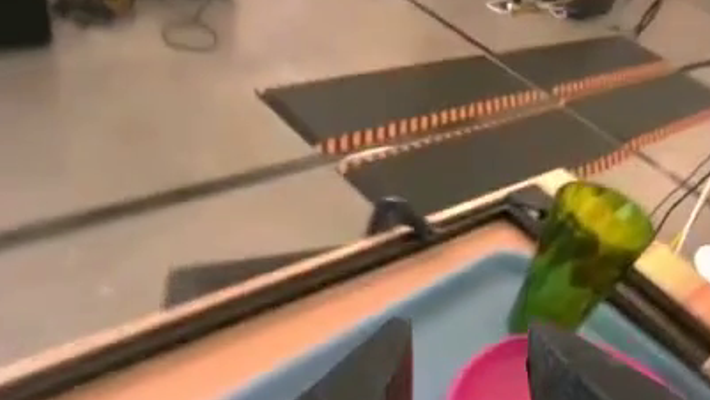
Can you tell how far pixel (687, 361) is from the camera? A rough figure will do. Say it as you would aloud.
fifty-six centimetres
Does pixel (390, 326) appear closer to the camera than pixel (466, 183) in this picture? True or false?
true
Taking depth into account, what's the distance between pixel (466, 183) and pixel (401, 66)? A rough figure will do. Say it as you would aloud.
one hundred ten centimetres
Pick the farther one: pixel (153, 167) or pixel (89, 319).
pixel (153, 167)
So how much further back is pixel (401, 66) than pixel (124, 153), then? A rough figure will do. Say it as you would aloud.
one hundred two centimetres
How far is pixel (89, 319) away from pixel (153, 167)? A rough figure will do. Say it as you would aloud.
seventy-four centimetres
